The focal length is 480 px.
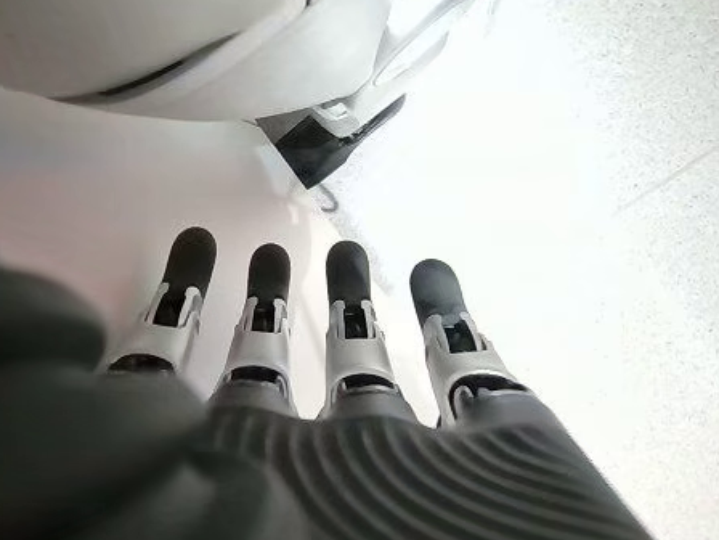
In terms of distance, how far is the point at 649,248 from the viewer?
1.961ft

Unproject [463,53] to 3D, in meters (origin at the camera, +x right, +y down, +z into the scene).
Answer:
(0.110, -0.238, 0.563)

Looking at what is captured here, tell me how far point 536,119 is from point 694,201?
0.608 feet

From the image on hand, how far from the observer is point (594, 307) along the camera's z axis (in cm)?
61.3

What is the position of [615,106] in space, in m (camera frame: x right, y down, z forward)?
(0.266, -0.173, 0.571)

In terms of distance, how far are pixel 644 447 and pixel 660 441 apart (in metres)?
0.019

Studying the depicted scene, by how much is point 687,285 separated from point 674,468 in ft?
0.731

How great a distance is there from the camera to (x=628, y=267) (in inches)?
23.71

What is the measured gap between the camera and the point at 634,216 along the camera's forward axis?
0.591m

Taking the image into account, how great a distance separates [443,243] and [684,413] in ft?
1.108

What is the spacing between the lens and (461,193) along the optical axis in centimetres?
59.1

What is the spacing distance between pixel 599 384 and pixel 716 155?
0.275 metres

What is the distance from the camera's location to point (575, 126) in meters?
0.575

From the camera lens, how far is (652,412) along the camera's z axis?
63.3cm

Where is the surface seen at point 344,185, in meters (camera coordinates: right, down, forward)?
(-0.020, -0.103, 0.593)

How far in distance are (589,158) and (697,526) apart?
465mm

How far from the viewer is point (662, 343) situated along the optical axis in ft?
2.023

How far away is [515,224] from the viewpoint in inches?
23.50
